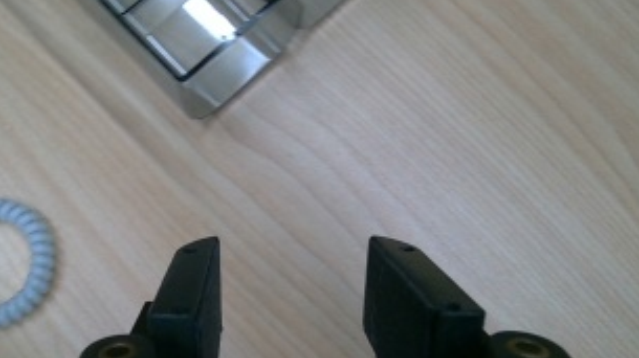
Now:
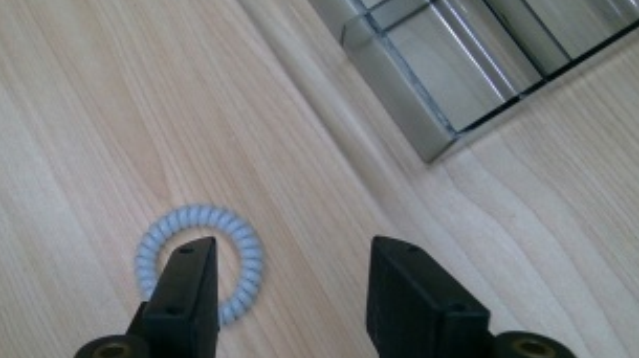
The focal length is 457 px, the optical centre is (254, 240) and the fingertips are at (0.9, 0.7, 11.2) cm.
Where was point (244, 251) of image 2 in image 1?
[31, 236]
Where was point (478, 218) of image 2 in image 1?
[259, 164]
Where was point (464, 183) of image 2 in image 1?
[240, 132]
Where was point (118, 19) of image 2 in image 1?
out of view
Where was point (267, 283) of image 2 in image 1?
[63, 265]
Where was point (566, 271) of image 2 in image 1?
[357, 208]
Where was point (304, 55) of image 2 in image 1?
[67, 35]
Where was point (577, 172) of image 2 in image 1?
[340, 105]
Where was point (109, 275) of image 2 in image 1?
out of view
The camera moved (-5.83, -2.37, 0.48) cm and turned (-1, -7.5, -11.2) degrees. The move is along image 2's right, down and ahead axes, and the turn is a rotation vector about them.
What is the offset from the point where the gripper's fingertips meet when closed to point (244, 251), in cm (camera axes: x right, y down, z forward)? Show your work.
In image 1: (31, 236)
Lens distortion: small
With the camera's turn undone = (31, 236) rotated by (1, 7.5, 11.2) degrees = (106, 193)
Parallax in x = 106 − 244 = -138 px
Pixels from centre = 106 − 254 = -148 px
Depth = (focal length × move right − pixels from centre × move ahead) / parallax = (457 × (-5.83) − (-148) × 0.48) / (-138) = (-2664.31 − (-71.04)) / (-138) = -2593.27 / (-138) = 18.8 cm
Right of the camera = (x − centre x) × depth / focal length = (244 − 254) × 18.8 / 457 = -0.4 cm
Down from the camera = (y − centre y) × depth / focal length = (251 − 240) × 18.8 / 457 = 0.5 cm
From the fingertips = (right, down, depth) − fingertips = (-0.4, 0.5, 18.8) − (0.9, 0.7, 11.2) = (-1.3, -0.2, 7.6) cm
Between the fingers? no
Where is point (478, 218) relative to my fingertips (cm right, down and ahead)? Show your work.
In image 1: (259, 164)
Lens distortion: small
With the camera's turn undone = (259, 164) rotated by (1, 7.5, 11.2) degrees = (335, 163)
Parallax in x = 335 − 478 = -143 px
Pixels from centre = 335 − 254 = 81 px
Depth = (focal length × move right − pixels from centre × move ahead) / parallax = (457 × (-5.83) − 81 × 0.48) / (-143) = (-2664.31 − 38.88) / (-143) = -2703.19 / (-143) = 18.9 cm
Right of the camera = (x − centre x) × depth / focal length = (478 − 254) × 18.9 / 457 = 9.3 cm
Down from the camera = (y − centre y) × depth / focal length = (218 − 240) × 18.9 / 457 = -0.9 cm
From the fingertips = (right, down, depth) − fingertips = (9.3, -0.9, 18.9) − (0.9, 0.7, 11.2) = (8.4, -1.6, 7.7) cm
Between the fingers? no
